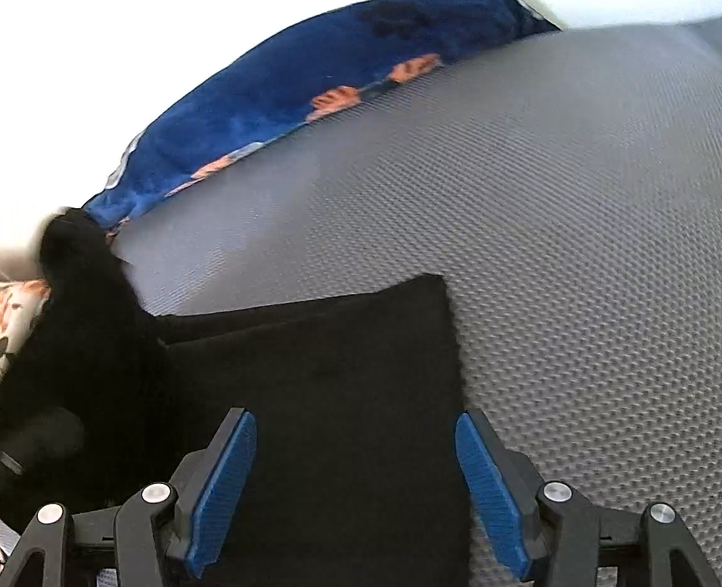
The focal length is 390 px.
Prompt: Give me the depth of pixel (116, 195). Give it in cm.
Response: Maybe 49.1 cm.

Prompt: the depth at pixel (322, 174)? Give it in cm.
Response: It's about 37.6 cm away.

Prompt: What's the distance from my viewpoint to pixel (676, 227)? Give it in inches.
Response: Looks like 7.6 in.

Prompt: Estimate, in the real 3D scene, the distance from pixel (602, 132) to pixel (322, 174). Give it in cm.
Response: I'd say 26.7 cm.

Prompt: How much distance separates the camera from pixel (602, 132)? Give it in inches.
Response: Pixel (602, 132) sits about 10.2 in away.

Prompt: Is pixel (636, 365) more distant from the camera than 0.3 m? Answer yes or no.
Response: no

